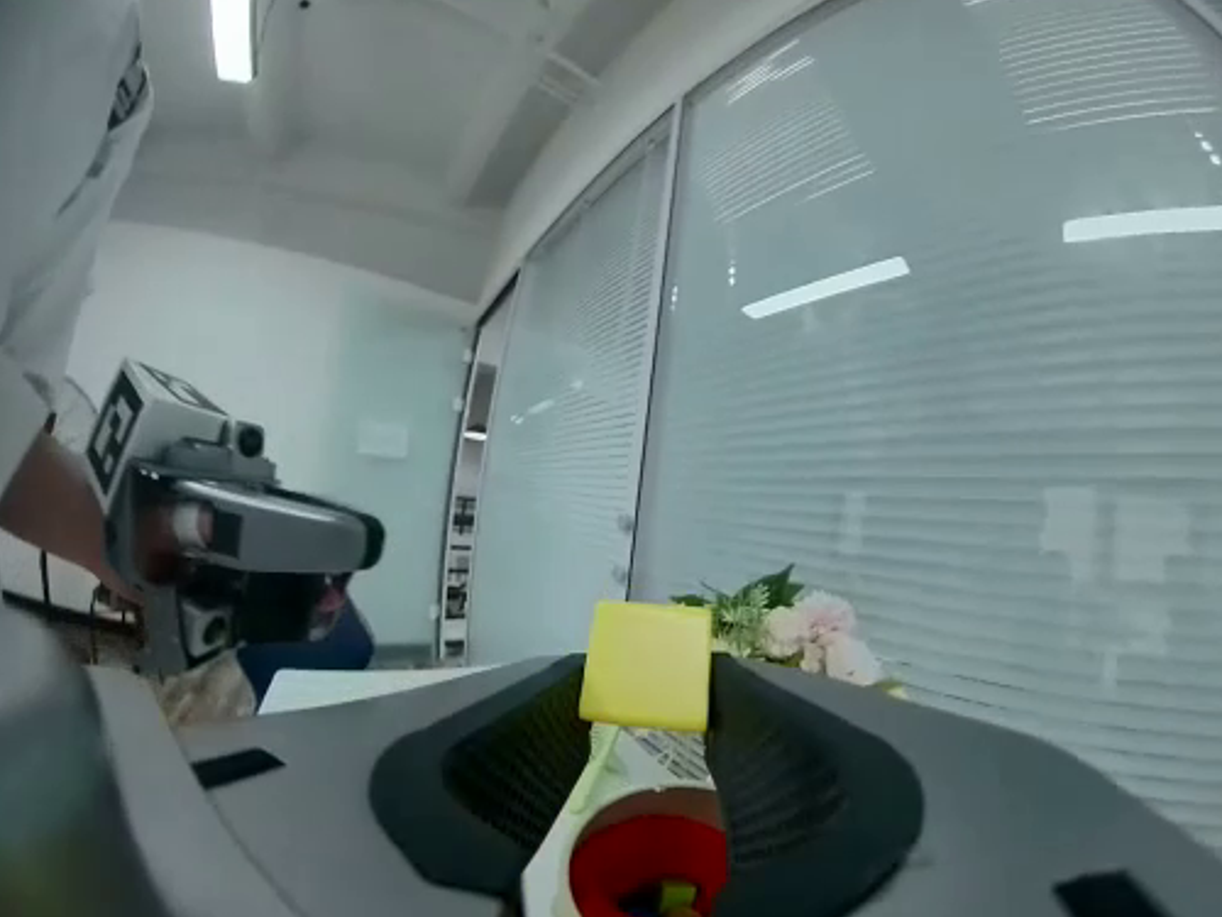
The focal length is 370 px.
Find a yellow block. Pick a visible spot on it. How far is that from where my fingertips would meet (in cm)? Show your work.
Where the fingertips would meet: at (626, 647), depth ≈ 10.7 cm
Yellow block: at (651, 656), depth ≈ 8.0 cm
Ahead = object depth − fingertip depth = 8.0 − 10.7 = -2.7 cm
Right of the fingertips ≈ 0.7 cm
Down from the fingertips ≈ -1.1 cm
Straight-line distance = √(ahead² + right² + down²) = √((-2.7)² + 0.7² + (-1.1)²) = 3.0 cm
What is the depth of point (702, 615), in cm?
8.6
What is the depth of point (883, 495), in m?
0.38
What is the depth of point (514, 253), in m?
1.79
